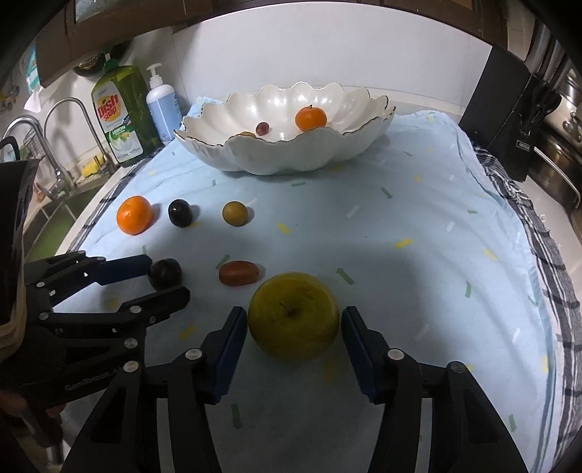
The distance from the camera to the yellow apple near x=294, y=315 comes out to four inches.
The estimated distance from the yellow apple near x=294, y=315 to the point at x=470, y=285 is five inches.
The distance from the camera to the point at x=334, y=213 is eight inches.
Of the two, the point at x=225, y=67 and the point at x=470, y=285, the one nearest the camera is the point at x=470, y=285.
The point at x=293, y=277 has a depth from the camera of four inches.
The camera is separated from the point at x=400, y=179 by nine inches.
